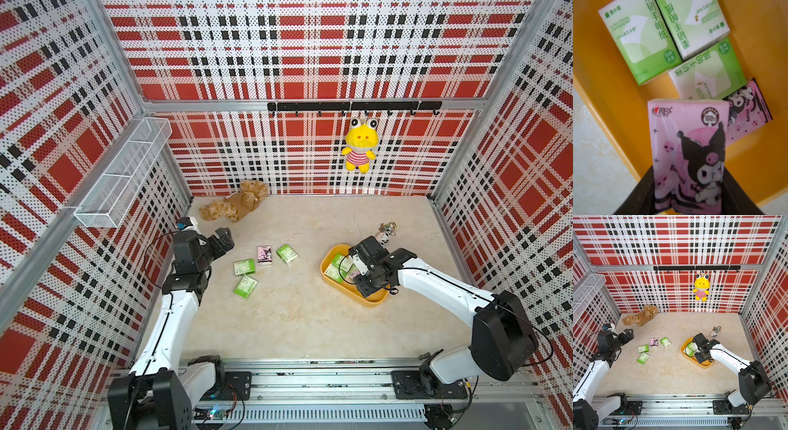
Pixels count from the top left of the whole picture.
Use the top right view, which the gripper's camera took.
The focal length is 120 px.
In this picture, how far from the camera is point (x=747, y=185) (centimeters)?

13.4 centimetres.

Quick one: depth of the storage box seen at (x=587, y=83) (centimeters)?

9.5 centimetres.

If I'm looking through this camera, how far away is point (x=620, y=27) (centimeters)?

11.5 centimetres.

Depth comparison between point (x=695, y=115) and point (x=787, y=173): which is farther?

Point (x=787, y=173).

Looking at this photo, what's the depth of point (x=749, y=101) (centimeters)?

12.9 centimetres.

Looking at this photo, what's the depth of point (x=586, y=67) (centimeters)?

10.1 centimetres.

